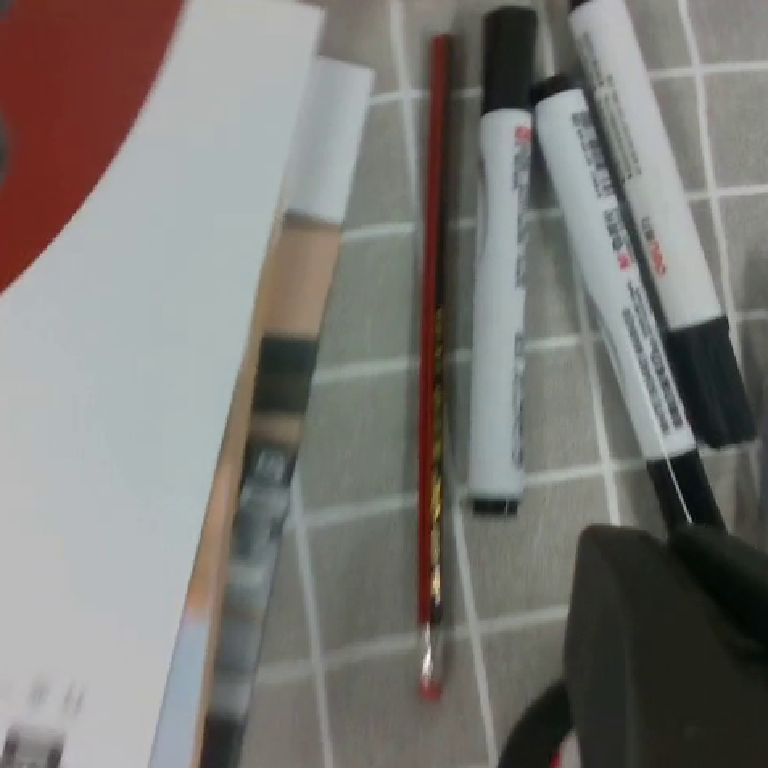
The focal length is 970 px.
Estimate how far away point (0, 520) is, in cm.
25.0
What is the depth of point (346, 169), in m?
0.288
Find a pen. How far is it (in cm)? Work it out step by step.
Position in the image: (501, 292)
Edge pixels: (477, 260), (523, 261)
Size in the image = sqrt((523 - 477)^2 + (261 - 260)^2) = 46 px
Physical size: about 1.3 cm
Depth = focal length * physical size / size in the image = 970 * 1.3 / 46 = 27.4 cm
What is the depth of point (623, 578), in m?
0.100
